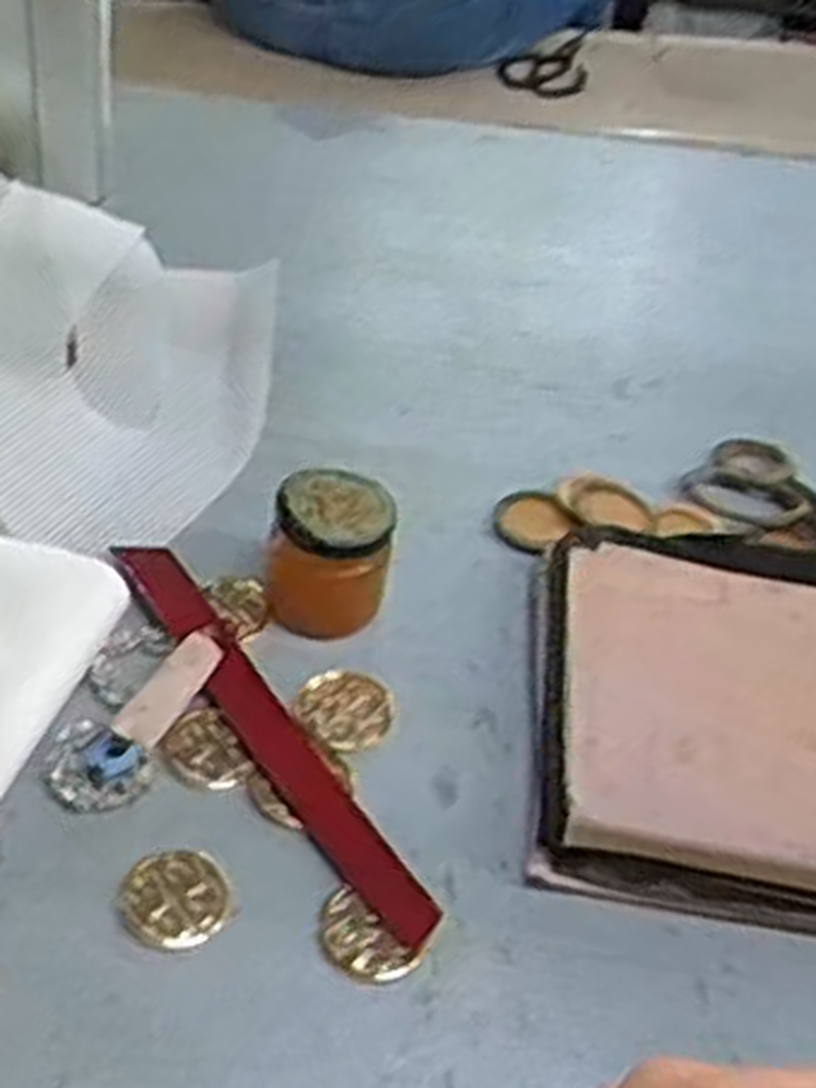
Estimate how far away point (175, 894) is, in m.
0.589
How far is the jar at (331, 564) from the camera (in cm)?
68.9
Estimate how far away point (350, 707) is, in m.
0.661
